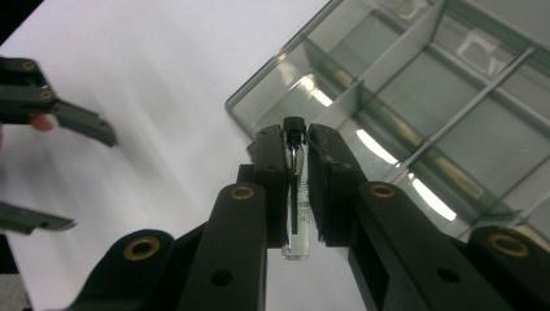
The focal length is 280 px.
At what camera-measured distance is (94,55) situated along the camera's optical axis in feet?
0.92

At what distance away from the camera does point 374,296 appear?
0.07 metres

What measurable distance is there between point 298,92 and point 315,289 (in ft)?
0.44

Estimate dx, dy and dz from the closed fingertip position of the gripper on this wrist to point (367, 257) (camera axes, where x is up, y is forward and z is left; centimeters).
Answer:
(-2.0, -4.0, -1.5)

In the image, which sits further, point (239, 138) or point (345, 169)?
point (239, 138)

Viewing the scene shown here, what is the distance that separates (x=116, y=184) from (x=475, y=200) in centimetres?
26.0

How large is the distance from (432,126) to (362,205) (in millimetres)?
133

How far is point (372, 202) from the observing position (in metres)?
0.07

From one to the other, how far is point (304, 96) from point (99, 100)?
19.6 centimetres

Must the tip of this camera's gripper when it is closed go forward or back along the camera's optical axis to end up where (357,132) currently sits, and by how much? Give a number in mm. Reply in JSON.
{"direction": "forward", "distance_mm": 76}

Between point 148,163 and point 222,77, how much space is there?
0.09 meters

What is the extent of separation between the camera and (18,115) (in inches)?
6.96

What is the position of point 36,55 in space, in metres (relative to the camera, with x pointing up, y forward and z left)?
(0.109, 0.305, 0.258)

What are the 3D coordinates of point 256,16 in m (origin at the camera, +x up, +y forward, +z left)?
(0.115, 0.233, 0.015)

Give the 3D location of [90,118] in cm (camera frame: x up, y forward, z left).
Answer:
(2.4, 18.2, 11.9)

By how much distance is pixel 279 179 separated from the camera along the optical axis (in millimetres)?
81

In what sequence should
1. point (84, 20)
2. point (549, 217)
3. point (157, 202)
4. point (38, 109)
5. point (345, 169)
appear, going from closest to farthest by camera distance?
point (345, 169), point (549, 217), point (38, 109), point (157, 202), point (84, 20)

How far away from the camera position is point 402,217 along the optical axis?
0.07m

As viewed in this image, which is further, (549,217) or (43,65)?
(43,65)

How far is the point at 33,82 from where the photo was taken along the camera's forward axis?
18.0cm

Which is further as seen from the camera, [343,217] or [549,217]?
[549,217]

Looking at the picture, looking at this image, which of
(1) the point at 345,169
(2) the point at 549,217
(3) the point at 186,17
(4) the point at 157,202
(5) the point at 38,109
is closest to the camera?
(1) the point at 345,169

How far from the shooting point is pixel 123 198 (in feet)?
0.77

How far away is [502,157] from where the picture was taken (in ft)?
0.53

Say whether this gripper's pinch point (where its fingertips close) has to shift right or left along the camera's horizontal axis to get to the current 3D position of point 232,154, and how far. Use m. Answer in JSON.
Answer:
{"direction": "left", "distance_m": 0.040}

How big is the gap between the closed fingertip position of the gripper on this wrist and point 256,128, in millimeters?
105

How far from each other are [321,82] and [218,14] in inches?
4.53
